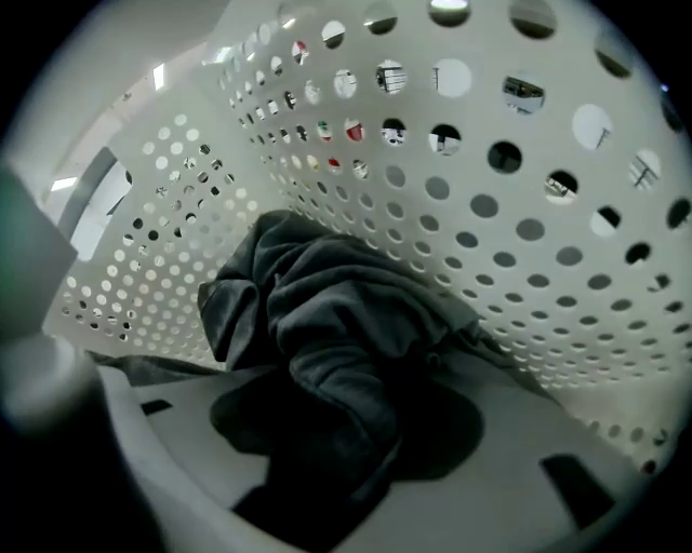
Estimate the distance from the camera to the spot at pixel [409, 176]. Answer in centimeters. -> 6.5 cm
Estimate the distance from the camera to the spot at pixel [316, 267]. Answer in centimeters. -> 11.3 cm
Estimate the distance from the camera to the spot at pixel [343, 332]. Answer in centimeters. -> 9.8 cm
Estimate the distance from the camera to the spot at pixel [381, 351]. Answer in centimeters. -> 9.6 cm
Estimate the distance from the camera to the spot at pixel [210, 309]. Answer in centimeters. -> 12.8 cm
Estimate the distance from the camera to the spot at pixel [425, 233]. Answer in centimeters. -> 6.9 cm
distance camera the spot at pixel [479, 262]
Answer in centimeters. -> 6.8 cm
